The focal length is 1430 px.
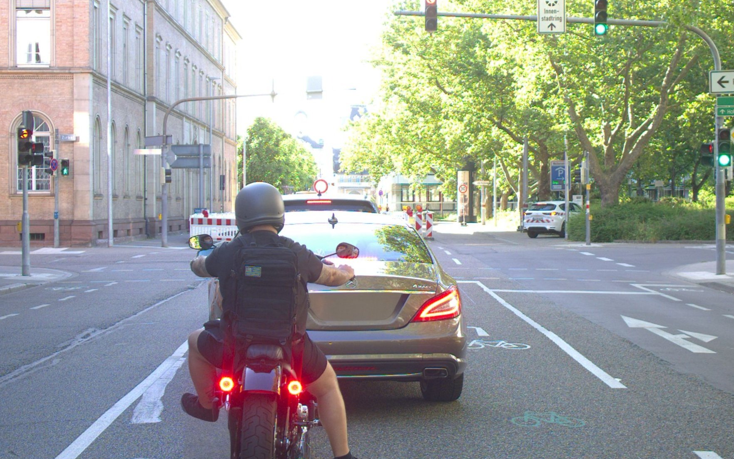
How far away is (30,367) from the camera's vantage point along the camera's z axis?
13.7 metres

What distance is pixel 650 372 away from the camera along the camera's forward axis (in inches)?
511

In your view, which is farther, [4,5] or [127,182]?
[127,182]

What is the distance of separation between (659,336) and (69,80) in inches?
1380

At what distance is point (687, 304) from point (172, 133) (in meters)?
43.4

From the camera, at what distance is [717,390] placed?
11825 millimetres

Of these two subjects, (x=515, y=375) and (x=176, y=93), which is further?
(x=176, y=93)

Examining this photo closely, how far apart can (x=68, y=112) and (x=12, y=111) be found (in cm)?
190

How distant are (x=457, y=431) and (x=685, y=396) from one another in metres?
2.72

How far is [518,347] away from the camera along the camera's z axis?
15.0 m

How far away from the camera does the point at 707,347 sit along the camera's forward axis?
15.5 meters

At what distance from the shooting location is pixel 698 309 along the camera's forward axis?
21154mm

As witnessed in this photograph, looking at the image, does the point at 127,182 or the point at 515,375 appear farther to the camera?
the point at 127,182

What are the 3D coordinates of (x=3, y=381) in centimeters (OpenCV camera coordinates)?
(-322, 134, 1266)

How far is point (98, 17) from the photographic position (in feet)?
158

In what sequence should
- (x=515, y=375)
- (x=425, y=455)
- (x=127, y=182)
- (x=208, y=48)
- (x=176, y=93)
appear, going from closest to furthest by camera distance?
(x=425, y=455) → (x=515, y=375) → (x=127, y=182) → (x=176, y=93) → (x=208, y=48)

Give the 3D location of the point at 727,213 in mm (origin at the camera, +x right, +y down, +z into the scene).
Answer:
(13181, -568, 52210)

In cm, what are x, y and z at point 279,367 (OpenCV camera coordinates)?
(-42, 65, 680)

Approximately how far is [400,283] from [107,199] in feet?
133

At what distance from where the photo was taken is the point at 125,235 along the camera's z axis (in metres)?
48.8

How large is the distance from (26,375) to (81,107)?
3637cm

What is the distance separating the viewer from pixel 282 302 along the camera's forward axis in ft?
23.1

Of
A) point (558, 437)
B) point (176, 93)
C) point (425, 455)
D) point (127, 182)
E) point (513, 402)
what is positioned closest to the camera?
point (425, 455)
